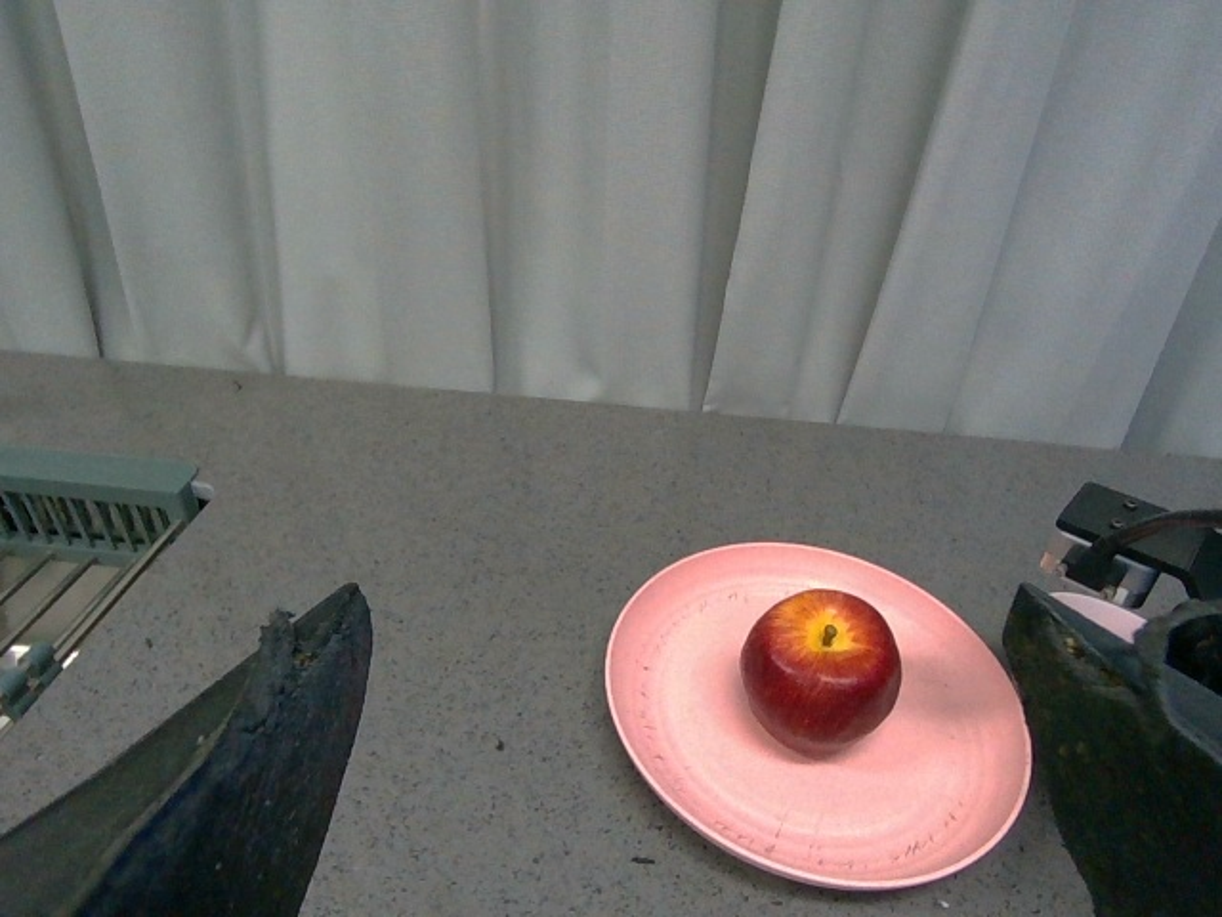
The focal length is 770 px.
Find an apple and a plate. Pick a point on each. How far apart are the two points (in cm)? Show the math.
Apple: at (821, 654), depth ≈ 37.8 cm
Plate: at (892, 812), depth ≈ 38.1 cm
Gap across the image ≈ 8.9 cm
Depth gap = 38.1 - 37.8 = 0.3 cm
Total distance = √(gap across the image² + depth gap²) = √(8.9² + 0.3²) = 8.9 cm
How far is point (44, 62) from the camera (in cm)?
62.8
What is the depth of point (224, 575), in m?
0.51
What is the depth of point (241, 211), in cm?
68.5
